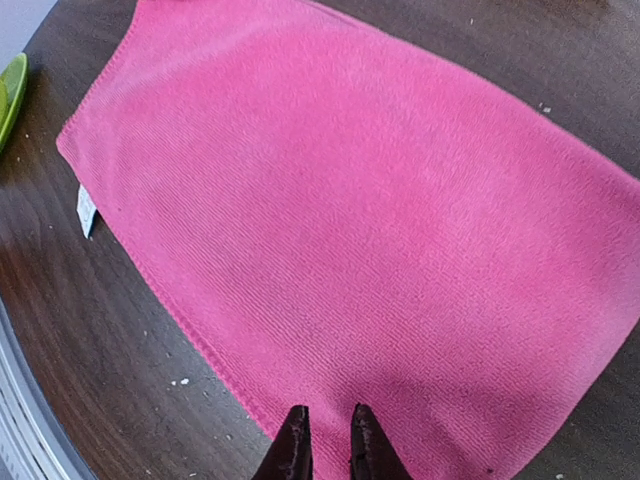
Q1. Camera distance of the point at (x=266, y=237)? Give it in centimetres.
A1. around 12.3 centimetres

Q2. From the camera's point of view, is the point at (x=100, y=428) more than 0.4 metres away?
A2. no

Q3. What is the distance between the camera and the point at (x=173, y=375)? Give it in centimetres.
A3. around 13.9 centimetres

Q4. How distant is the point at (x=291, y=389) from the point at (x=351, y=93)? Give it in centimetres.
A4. around 11.1 centimetres

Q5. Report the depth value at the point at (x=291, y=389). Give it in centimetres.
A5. around 11.1 centimetres

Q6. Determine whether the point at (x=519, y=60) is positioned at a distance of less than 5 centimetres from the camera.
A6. no

